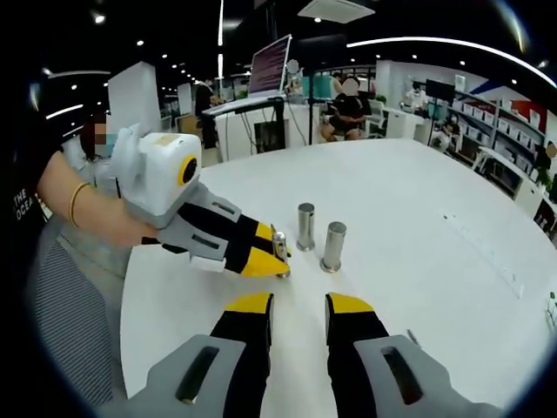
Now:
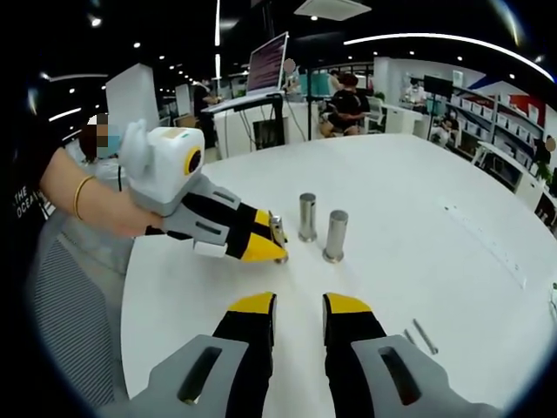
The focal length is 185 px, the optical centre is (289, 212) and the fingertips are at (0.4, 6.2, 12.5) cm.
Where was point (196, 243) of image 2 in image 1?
[192, 257]
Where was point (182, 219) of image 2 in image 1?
[178, 232]
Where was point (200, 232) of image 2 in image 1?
[197, 246]
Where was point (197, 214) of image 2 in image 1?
[195, 226]
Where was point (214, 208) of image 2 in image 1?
[212, 220]
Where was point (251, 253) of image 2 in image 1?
[251, 269]
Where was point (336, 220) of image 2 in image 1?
[334, 232]
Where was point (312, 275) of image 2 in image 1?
[310, 283]
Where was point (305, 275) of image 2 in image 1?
[302, 285]
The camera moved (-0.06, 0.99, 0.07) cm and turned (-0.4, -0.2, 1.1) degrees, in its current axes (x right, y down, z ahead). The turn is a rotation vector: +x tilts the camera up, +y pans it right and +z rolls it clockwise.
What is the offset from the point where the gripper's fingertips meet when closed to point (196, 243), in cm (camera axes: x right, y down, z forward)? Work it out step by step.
In image 1: (192, 257)
Lens distortion: too large to triangulate
Estimated depth ~ 14.8 cm
Right of the camera ~ -8.3 cm
Down from the camera ~ 2.7 cm
From the fingertips = (right, down, depth) - fingertips = (-8.3, 2.7, 14.8) - (0.4, 6.2, 12.5) = (-8.7, -3.5, 2.3) cm
If I closed now, would that point be between the fingertips? no
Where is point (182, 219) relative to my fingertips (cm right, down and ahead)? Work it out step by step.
In image 1: (178, 232)
Lens distortion: too large to triangulate
Estimated depth ~ 14.8 cm
Right of the camera ~ -9.8 cm
Down from the camera ~ 0.6 cm
From the fingertips = (right, down, depth) - fingertips = (-9.8, 0.6, 14.8) - (0.4, 6.2, 12.5) = (-10.2, -5.6, 2.3) cm
If I closed now, would that point be between the fingertips? no
